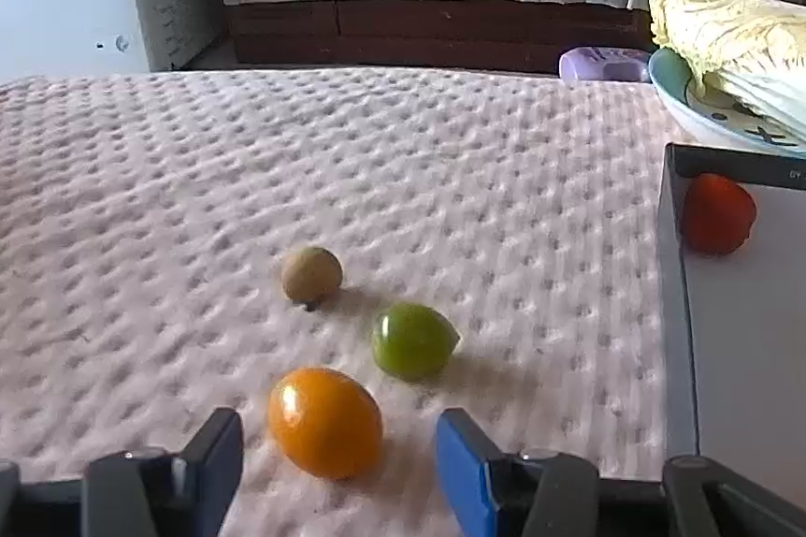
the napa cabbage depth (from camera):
323 millimeters
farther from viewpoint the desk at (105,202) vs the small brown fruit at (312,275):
the desk
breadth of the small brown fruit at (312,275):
26 millimeters
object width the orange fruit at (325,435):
37 millimeters
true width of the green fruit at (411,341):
30 millimeters
